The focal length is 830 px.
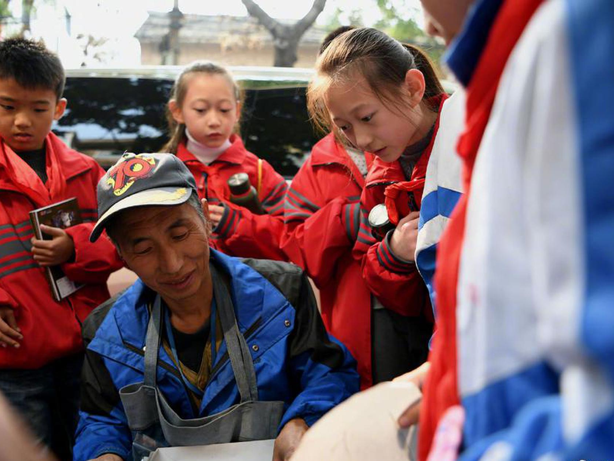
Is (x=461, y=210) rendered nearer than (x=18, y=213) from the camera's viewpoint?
Yes

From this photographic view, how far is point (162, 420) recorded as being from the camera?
2.47m

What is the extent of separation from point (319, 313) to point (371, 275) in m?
0.21

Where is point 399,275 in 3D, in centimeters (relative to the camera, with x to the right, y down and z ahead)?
(30, 15, 268)

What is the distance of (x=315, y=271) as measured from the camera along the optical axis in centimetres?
304

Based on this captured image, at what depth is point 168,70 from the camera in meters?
4.82

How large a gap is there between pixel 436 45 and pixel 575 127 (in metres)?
14.8

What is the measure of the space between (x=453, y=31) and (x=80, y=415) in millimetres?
2058

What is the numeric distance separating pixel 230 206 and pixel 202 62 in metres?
0.86

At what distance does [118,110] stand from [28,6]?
10.5 metres

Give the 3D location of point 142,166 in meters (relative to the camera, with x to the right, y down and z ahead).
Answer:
(-0.53, -0.21, 2.68)

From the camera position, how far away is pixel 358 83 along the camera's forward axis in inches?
102

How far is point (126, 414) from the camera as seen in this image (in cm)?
255

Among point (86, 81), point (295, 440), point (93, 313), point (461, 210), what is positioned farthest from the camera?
point (86, 81)

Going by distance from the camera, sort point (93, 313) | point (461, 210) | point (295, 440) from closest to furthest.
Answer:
1. point (461, 210)
2. point (295, 440)
3. point (93, 313)

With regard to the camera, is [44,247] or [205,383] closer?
[205,383]

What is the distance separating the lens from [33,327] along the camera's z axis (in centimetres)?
308

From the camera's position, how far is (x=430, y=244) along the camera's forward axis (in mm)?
2061

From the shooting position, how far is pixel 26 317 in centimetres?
309

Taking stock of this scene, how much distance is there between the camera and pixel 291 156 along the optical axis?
14.5 feet

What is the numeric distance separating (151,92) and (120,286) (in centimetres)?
150

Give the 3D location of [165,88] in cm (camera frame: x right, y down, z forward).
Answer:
(-80, -80, 468)

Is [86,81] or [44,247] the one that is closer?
[44,247]
